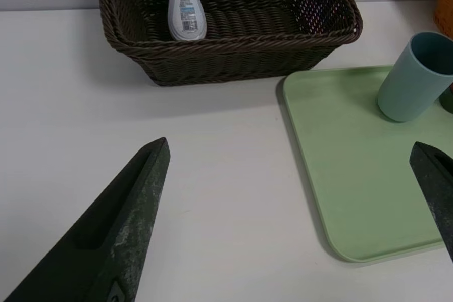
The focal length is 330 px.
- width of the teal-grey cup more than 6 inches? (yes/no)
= no
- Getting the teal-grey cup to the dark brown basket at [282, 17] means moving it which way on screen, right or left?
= left
